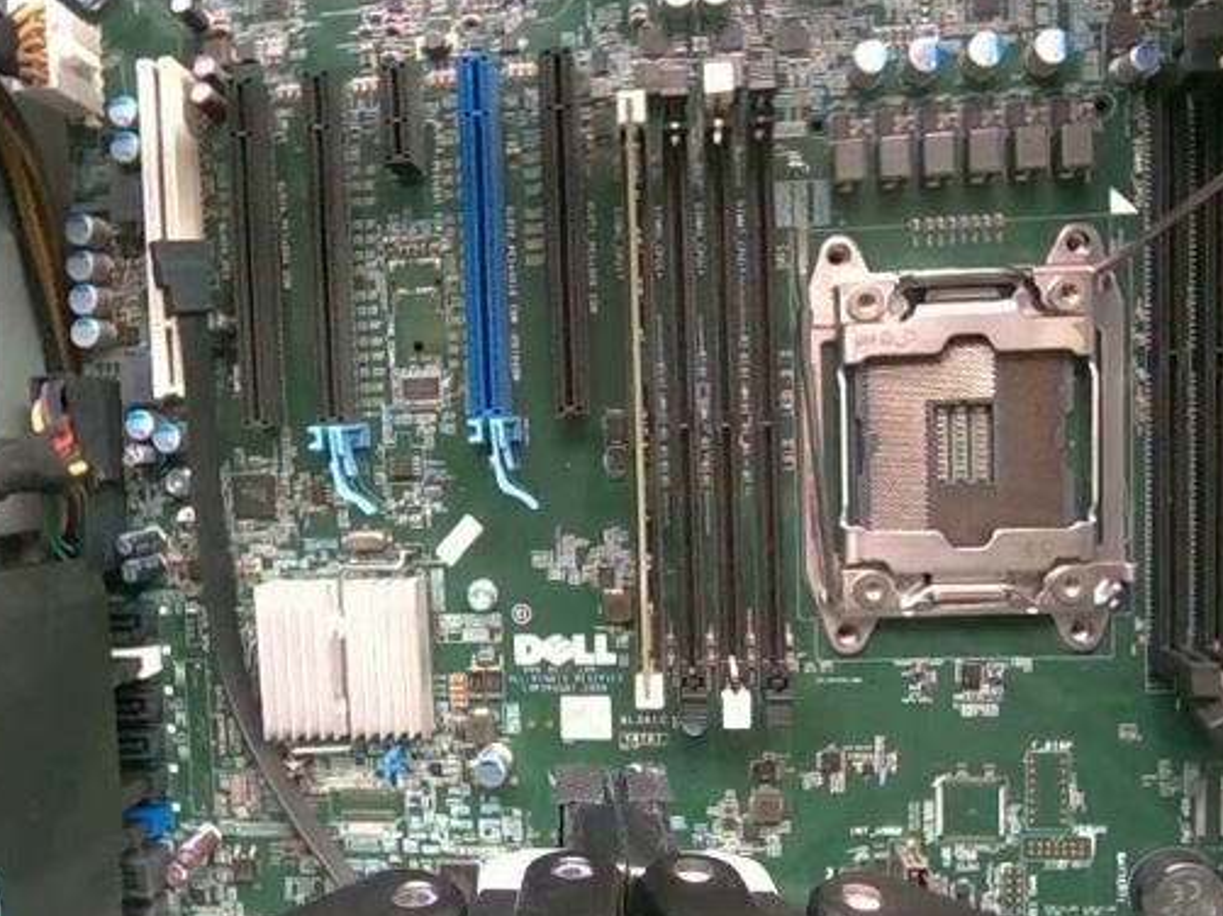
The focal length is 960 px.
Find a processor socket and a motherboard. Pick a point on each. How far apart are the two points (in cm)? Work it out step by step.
Processor socket: at (965, 398), depth ≈ 23.3 cm
Motherboard: at (722, 417), depth ≈ 24.1 cm
Offset in the image plane ≈ 5.8 cm
Depth offset = 24.1 − 23.3 = 0.8 cm
Total distance = √(offset in the image plane² + depth offset²) = √(5.8² + 0.8²) = 5.9 cm
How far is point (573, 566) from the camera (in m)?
0.251
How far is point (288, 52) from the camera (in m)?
0.252
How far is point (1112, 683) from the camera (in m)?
0.236
